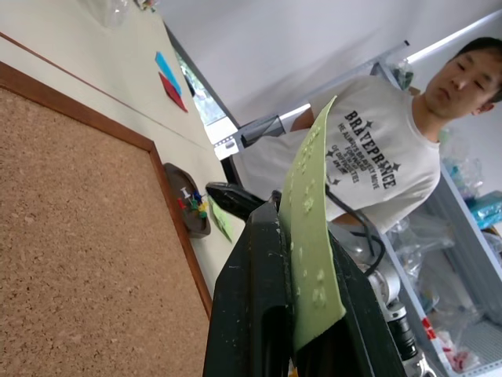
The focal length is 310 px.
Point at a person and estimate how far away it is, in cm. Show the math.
Location: (376, 156)
Edge pixels: (348, 80), (430, 194)
Size in the image = sqrt((430 - 348)^2 + (194 - 80)^2) = 140 px
Actual size ≈ 41.7 cm
Depth = focal length * actual size / size in the image = 310 * 41.7 / 140 = 92.3 cm
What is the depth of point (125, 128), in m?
0.30
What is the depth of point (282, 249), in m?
0.07
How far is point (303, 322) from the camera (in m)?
0.06
